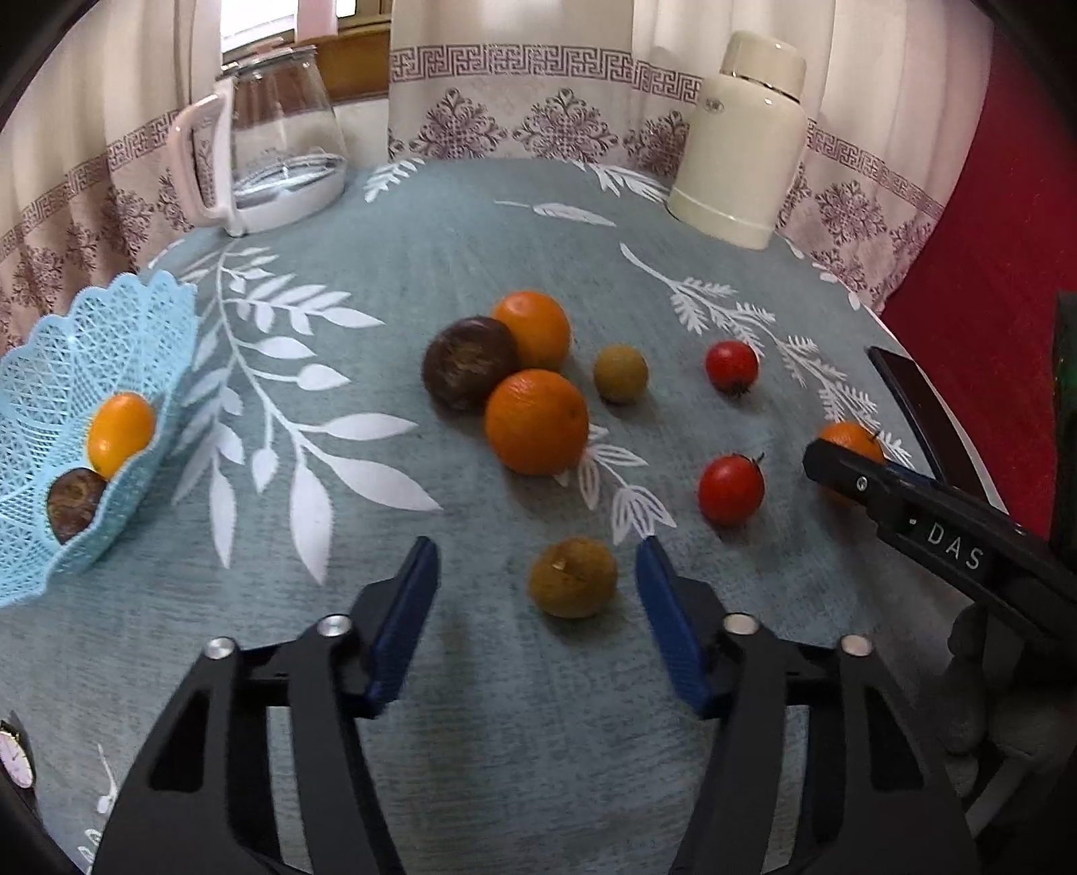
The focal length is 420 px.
Q: If a divider is placed between the small brown fruit at column 573, row 577 and the flask, on which side of it in the image does the small brown fruit at column 573, row 577 end up, right or left?
A: left
Q: Should a gripper that must stay clear of the small brown fruit at column 573, row 577 avoid moving right from the flask, as seen by the camera?
A: no
Q: If the camera's far clipping plane were pulled steadily inward, which of the flask or the small brown fruit at column 573, row 577 would get clipped first?
A: the flask
Q: If the camera image is displayed rotated a half-turn, which side, left or right, would the dark fruit at column 469, row 363 be on relative to the tomato at column 730, row 489?
A: right
Q: If the camera may only move in a straight line, which of the flask or the tomato at column 730, row 489 is the longer trip to bump?
A: the flask
Q: If y counts upward from the bottom of the image, does min(y of the dark fruit at column 469, row 363, y of the flask) equal the y of the dark fruit at column 469, row 363?
A: yes
